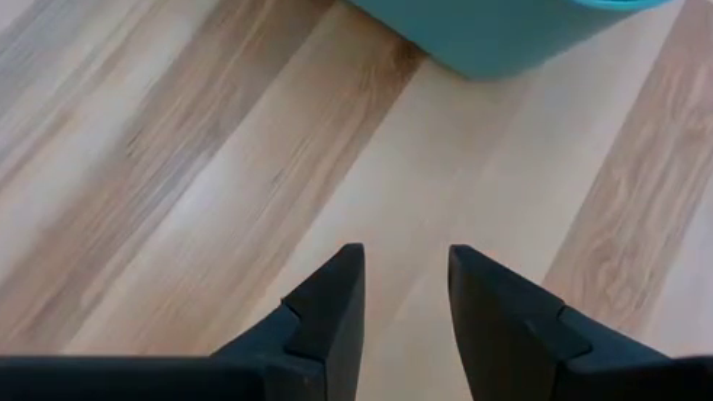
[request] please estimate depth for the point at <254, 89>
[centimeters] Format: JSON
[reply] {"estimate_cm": 17.8}
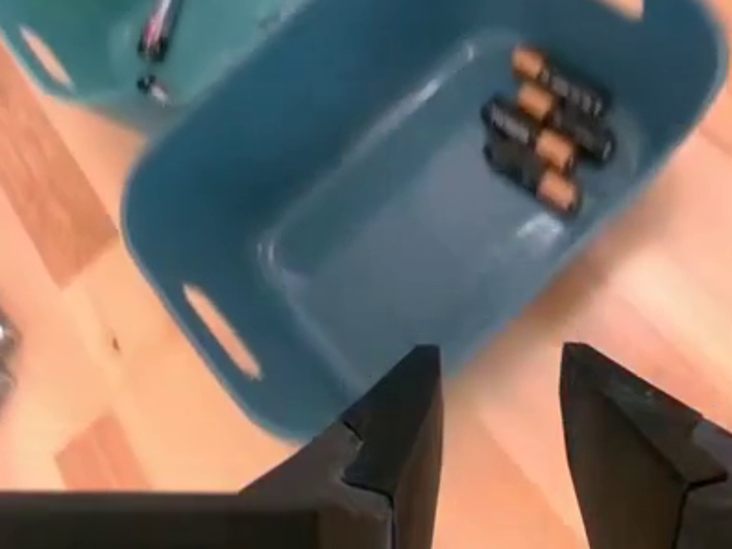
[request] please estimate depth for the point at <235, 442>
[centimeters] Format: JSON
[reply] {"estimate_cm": 28.6}
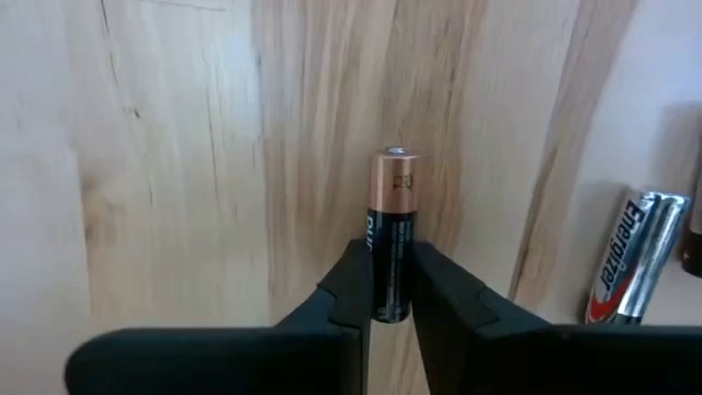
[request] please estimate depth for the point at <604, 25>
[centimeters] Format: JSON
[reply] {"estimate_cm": 8.0}
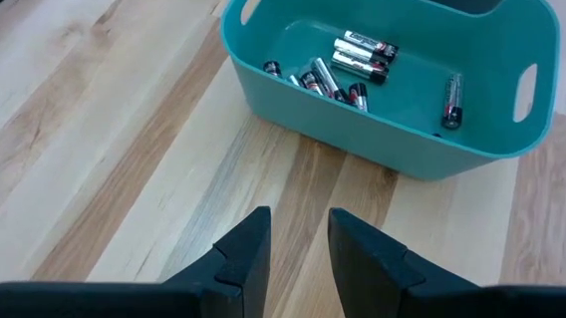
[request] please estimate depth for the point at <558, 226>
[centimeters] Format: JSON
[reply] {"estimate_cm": 24.5}
